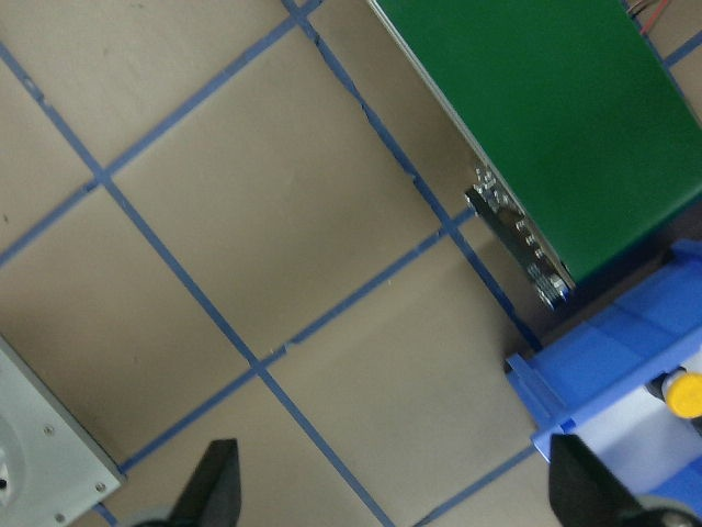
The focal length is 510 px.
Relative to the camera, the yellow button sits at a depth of 407 mm.
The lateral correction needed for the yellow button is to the right.
